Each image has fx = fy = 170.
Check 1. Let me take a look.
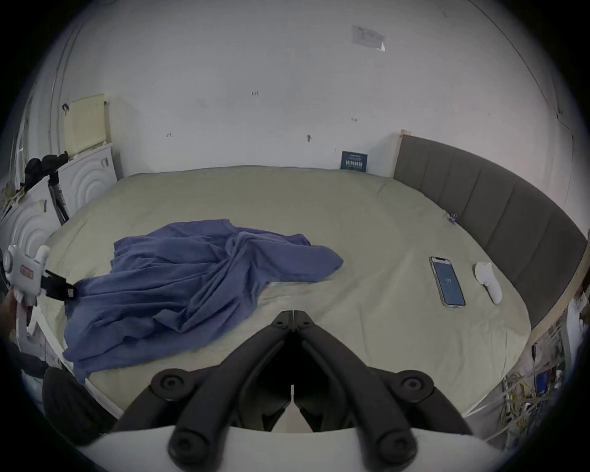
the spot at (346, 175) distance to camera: 88.3 centimeters
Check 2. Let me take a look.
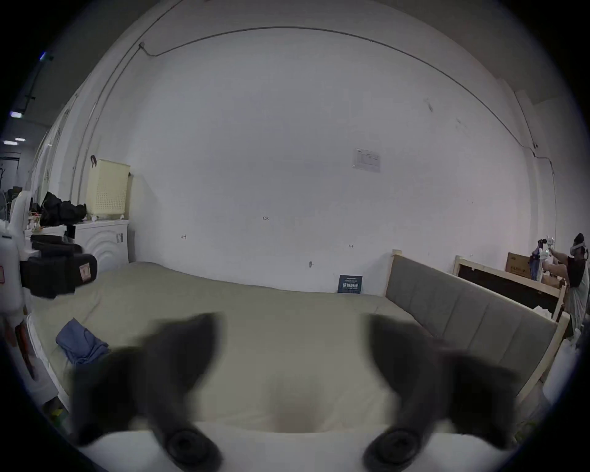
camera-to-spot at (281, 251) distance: 117.5 centimeters
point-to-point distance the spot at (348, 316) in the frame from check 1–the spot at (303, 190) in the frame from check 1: 50.6 centimeters
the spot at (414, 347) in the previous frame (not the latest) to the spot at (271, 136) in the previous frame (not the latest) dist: 113.3 centimeters
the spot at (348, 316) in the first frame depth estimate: 24.9 centimeters
